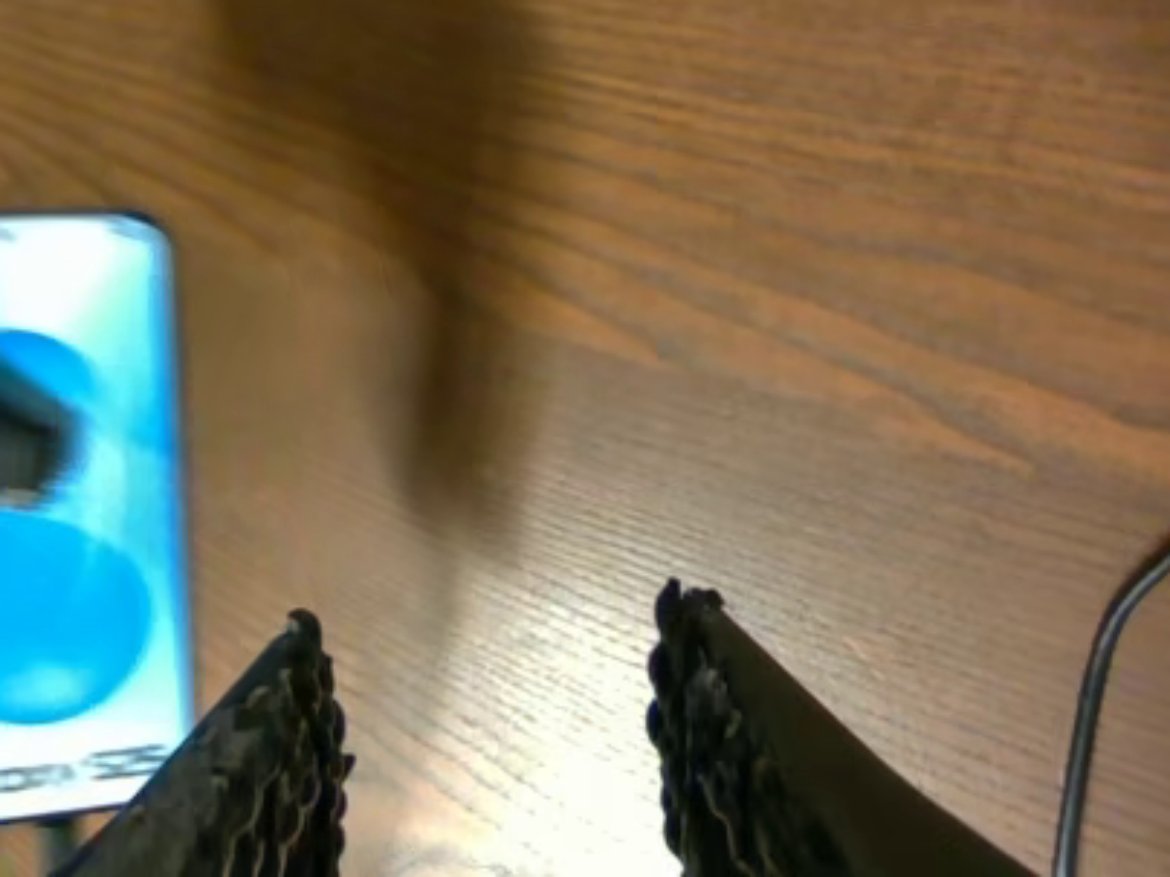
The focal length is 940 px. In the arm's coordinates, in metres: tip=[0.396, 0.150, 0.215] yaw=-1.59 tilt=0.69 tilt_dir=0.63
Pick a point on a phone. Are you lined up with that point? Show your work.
Phone: at (30, 644)
Where the gripper would land, going straight down: (783, 529)
Offset right in the picture ≈ -0.160 m
Offset up in the picture ≈ -0.025 m
Picture right, in the arm's axes = (cos(yaw), sin(yaw)) = (cos(-1.59), sin(-1.59)) = (-0.019, -1.000)
Picture up, in the arm's axes = (-sin(yaw), cos(yaw)) = (1.000, -0.019)
Move = offset right × picture right + offset up × picture up = -0.160 × (-0.019, -1.000) + (-0.025) × (1.000, -0.019) = (-0.022, 0.160) m
Goal = tip + move = (0.396, 0.150) + (-0.022, 0.160) = (0.374, 0.310) m
Length of the move = √((-0.022)² + 0.160²) = 0.162 m
Lined up (within 0.02 m)? 0.162 ≥ 0.02, so no
